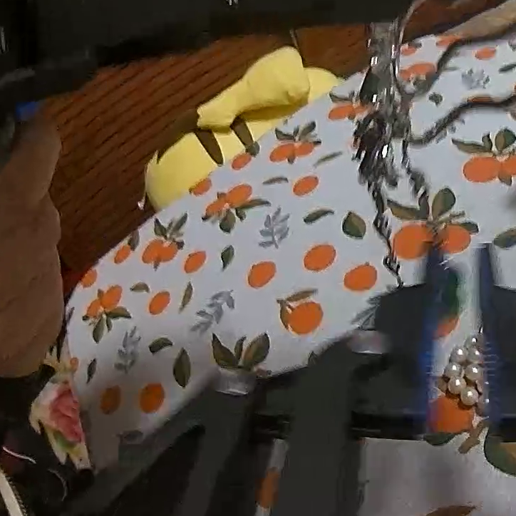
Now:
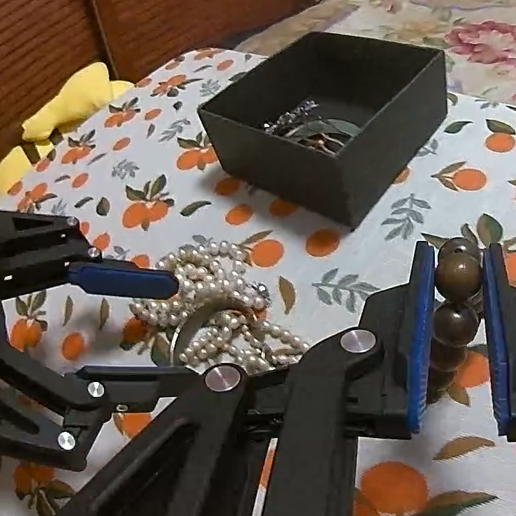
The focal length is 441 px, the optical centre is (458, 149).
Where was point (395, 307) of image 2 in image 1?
on the gripper
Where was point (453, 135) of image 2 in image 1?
out of view
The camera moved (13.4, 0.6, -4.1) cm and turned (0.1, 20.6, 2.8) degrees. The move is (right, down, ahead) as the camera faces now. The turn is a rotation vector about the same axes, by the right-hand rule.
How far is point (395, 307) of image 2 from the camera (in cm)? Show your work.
In image 1: it moves with the camera, so can't triangulate
Depth ≈ 9.6 cm
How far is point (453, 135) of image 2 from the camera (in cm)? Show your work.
In image 1: out of view, so can't triangulate
Depth ≈ 32.2 cm
